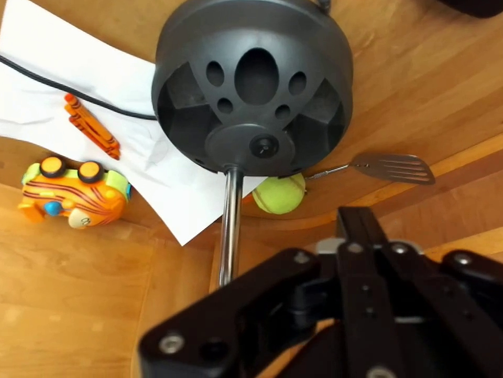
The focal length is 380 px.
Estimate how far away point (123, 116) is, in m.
0.393
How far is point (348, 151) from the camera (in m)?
0.446
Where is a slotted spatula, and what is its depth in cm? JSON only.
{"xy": [398, 168], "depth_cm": 44.1}
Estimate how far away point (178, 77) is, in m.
0.316
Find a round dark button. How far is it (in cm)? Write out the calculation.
Position in the image: (263, 146)
Edge pixels: (249, 146), (278, 146)
Apparent size = 278 - 249 = 29 px
Physical size ≈ 2.2 cm
Depth = focal length · physical size / apparent size = 380 · 2.2 / 29 = 28.8 cm
